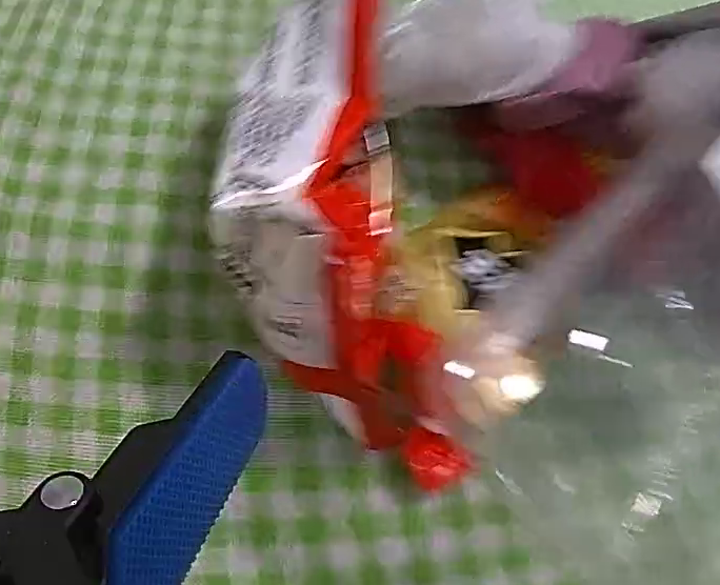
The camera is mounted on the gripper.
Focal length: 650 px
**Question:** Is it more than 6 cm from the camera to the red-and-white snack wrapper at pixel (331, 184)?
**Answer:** yep

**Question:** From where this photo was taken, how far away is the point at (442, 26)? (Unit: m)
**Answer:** around 0.190 m

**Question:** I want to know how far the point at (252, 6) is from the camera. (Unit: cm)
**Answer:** around 25.3 cm

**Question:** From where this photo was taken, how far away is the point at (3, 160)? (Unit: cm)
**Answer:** around 19.2 cm

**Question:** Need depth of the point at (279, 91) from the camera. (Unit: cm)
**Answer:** around 16.5 cm

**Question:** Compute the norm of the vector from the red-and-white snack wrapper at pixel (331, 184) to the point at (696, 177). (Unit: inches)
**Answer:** around 3.5 in

